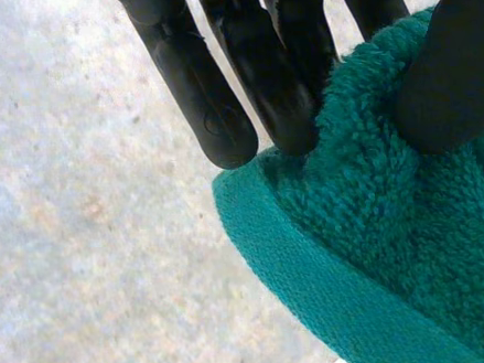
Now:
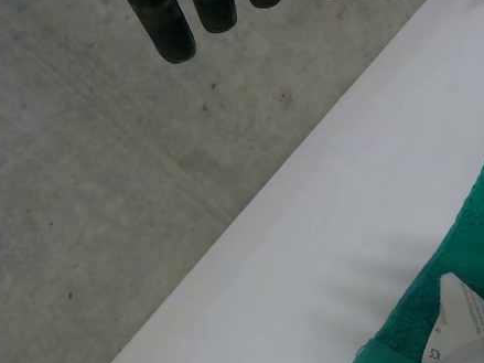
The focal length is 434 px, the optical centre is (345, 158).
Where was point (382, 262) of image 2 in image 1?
out of view
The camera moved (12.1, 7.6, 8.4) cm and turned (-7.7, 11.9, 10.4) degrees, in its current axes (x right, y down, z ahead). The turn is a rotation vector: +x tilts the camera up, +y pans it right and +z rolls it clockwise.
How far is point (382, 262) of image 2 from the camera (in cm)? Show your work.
Same point in image 1: out of view, so can't triangulate
Depth ≈ 31.0 cm
